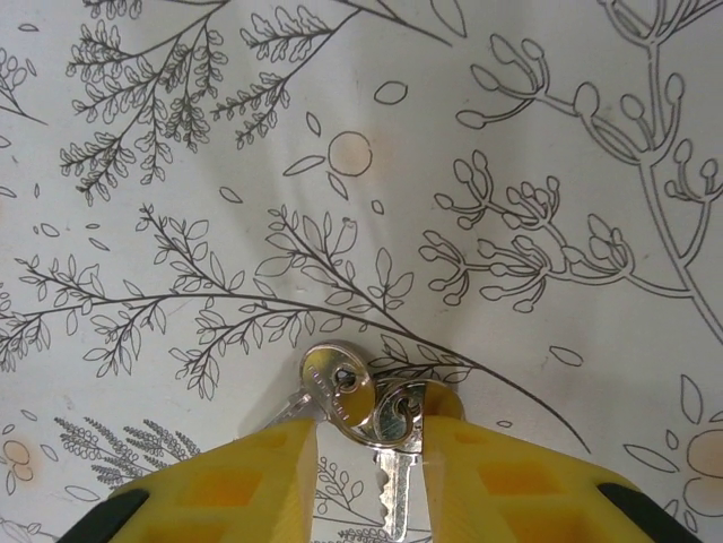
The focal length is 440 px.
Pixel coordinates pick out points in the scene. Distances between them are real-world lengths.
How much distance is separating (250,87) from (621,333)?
0.088 metres

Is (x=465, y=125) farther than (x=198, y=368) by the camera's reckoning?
No

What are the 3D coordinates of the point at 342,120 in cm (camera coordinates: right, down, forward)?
(-0.4, -3.0, 8.7)

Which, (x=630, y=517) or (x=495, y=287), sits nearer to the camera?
(x=630, y=517)

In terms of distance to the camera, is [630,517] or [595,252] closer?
[630,517]

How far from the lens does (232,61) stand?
0.089 metres

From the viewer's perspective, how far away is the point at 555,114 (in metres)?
0.079

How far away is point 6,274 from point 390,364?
102 mm

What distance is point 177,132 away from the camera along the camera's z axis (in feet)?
0.310

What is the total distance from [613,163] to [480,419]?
5.7cm

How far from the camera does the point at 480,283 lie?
0.088 m

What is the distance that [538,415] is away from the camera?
0.092 meters

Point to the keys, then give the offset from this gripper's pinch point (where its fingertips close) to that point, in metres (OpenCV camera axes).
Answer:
[339, 382], offset (-0.007, -0.010, 0.006)

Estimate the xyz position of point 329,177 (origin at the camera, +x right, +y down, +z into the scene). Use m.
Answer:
(-0.007, -0.019, 0.090)

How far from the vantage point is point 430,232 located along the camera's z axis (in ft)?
0.289

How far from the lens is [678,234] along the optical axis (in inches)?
3.10

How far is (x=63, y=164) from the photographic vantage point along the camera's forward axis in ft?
0.336

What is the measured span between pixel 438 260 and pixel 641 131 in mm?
42
